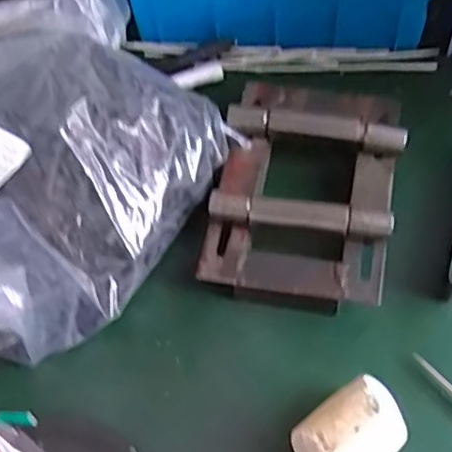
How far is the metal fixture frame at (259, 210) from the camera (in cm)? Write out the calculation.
Endpoints: (320, 90), (287, 296)
True span ~ 16.3 cm
Span in pixels = sqrt((320 - 287)**2 + (296 - 90)**2) = 209 px
Focal length ~ 630 px
Depth = focal length * true span / span in pixels = 630 * 16.3 / 209 = 49.1 cm
